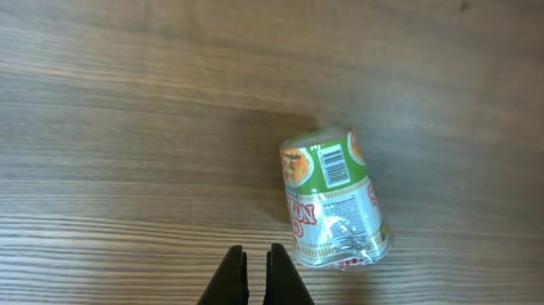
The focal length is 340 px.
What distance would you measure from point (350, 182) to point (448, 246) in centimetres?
24.6

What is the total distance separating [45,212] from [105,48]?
154 mm

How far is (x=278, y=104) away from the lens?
1.081 ft

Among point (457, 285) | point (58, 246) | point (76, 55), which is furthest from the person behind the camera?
point (457, 285)

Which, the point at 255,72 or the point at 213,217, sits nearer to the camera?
the point at 255,72

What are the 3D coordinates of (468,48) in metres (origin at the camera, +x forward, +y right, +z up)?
(0.375, 0.215, 0.114)

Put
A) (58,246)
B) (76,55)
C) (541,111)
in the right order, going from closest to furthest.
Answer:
(76,55)
(58,246)
(541,111)

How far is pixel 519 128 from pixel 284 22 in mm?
327

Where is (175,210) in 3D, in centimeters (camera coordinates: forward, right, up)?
(32.8, -9.3, -5.6)

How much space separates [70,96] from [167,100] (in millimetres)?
79

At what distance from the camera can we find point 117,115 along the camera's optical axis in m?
0.291

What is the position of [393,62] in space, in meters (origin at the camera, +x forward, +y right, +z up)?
(0.353, 0.125, 0.093)

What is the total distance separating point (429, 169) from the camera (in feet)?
1.319

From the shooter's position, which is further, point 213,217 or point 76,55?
point 213,217

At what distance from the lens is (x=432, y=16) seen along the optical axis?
13.88 inches

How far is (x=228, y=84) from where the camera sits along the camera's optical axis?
1.021 ft

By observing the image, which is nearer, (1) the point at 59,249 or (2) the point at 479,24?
(1) the point at 59,249

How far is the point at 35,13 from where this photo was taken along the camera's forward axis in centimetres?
25.4

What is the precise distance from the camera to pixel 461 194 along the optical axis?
1.399 ft

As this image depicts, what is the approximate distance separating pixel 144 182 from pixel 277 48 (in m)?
0.176

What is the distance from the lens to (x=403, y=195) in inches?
15.80

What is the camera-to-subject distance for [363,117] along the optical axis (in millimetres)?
360

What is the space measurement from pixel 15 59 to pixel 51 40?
3.2 cm
